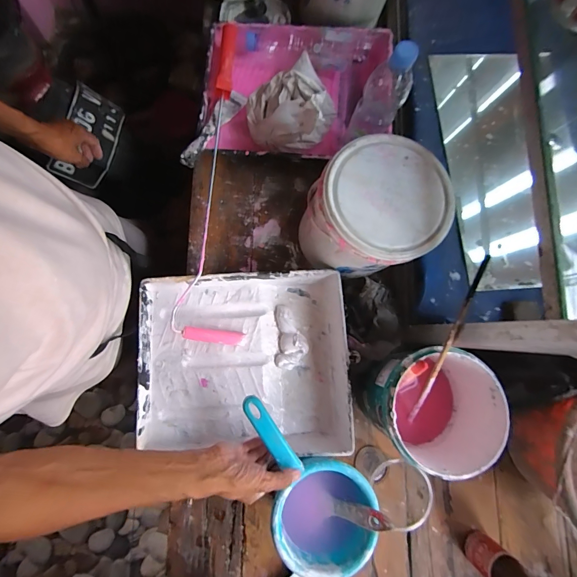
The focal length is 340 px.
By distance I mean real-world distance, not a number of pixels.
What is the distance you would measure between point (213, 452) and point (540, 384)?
433mm

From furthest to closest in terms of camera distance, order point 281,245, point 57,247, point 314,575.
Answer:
1. point 281,245
2. point 314,575
3. point 57,247

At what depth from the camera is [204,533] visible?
0.571 metres

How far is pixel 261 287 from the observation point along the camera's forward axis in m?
0.618

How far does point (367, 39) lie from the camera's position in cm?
65.0

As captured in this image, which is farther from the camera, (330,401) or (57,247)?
(330,401)

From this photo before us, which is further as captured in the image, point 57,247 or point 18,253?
point 57,247

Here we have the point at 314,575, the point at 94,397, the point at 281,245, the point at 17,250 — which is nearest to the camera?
the point at 17,250

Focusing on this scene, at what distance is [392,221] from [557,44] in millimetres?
349

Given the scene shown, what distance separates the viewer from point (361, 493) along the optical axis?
0.504 metres

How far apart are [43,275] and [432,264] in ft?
1.856

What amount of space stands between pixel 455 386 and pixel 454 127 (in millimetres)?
1217

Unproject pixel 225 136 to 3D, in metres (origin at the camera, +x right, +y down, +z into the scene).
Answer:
(-0.121, -0.291, 0.624)

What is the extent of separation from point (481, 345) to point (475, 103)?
1249 millimetres

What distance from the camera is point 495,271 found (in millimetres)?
711

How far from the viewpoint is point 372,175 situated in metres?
0.480

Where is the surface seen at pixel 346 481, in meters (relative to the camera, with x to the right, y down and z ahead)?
(0.082, 0.280, 0.524)

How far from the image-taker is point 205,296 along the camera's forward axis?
0.607 m

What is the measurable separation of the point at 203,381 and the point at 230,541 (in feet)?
0.846

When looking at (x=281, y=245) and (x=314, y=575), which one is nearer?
(x=314, y=575)

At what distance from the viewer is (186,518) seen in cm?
56.9

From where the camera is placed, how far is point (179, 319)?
0.594m

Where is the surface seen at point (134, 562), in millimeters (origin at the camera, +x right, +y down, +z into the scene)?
(-542, 947, 1203)
